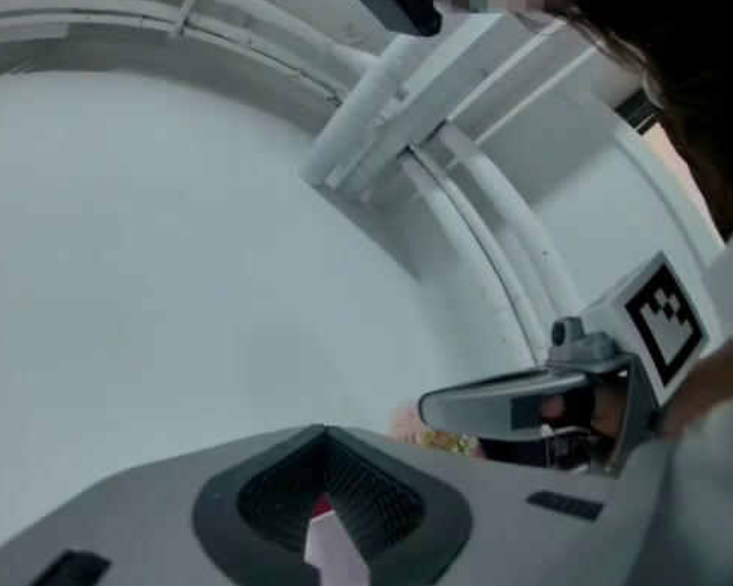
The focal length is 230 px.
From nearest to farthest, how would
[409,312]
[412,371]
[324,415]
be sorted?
[324,415]
[412,371]
[409,312]

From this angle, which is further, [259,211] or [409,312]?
[409,312]

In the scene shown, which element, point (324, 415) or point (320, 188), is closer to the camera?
point (324, 415)

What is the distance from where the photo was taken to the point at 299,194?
2.776 feet

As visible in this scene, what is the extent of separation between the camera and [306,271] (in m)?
0.634

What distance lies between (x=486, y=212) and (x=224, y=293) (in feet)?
3.775

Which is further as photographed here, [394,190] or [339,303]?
[394,190]

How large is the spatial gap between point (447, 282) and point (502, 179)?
1.652 ft

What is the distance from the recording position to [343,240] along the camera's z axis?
0.875 meters

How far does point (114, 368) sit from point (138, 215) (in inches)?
13.83

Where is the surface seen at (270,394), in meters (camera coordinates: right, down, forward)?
(-0.177, 0.191, 0.375)

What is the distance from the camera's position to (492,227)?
1035 mm

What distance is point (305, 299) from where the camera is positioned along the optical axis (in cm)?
57.4

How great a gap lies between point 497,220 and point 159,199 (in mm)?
1271

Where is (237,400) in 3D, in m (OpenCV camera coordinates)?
(-0.221, 0.185, 0.326)

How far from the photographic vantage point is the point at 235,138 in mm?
777

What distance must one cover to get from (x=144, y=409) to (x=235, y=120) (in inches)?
49.22

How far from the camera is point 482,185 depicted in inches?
30.68

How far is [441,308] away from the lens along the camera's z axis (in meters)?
1.086

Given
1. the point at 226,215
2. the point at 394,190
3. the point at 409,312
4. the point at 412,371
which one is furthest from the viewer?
the point at 394,190

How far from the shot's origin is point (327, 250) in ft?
2.516

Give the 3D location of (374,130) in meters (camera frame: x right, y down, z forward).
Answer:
(0.061, -0.751, 0.974)

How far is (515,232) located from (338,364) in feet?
2.248
